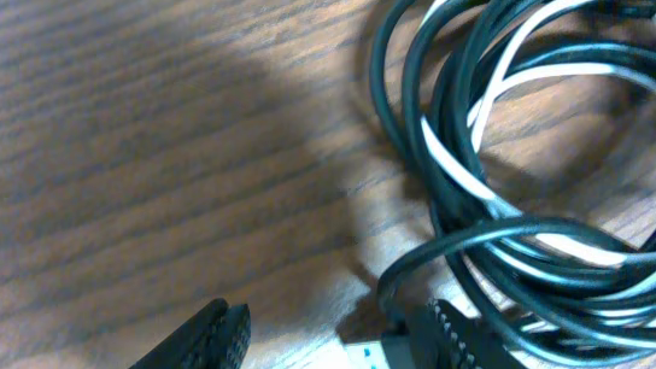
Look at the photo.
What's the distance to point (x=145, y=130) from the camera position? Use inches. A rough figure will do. 5 in
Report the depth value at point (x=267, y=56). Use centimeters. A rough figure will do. 13 cm
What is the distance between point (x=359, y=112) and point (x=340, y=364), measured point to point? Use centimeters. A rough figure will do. 8 cm
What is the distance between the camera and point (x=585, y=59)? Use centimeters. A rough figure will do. 13 cm
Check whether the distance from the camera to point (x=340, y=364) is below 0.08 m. nope
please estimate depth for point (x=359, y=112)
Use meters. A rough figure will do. 0.13 m
